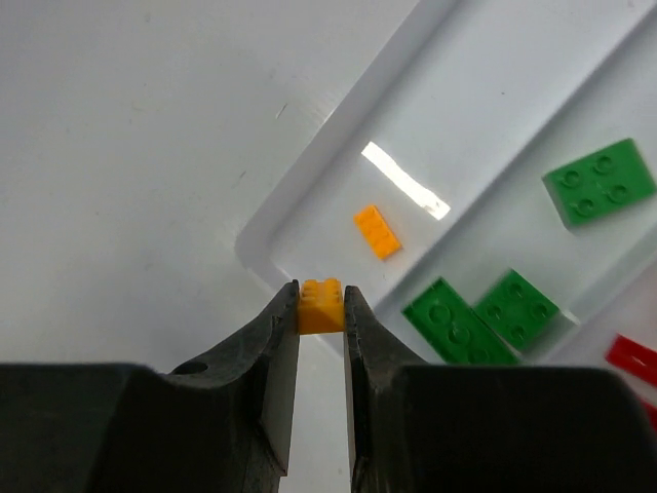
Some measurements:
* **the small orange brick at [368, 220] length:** 3.3 cm
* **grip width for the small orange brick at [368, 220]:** 1.5 cm
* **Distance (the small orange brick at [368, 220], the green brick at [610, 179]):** 13.1 cm
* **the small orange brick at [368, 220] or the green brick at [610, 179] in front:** The green brick
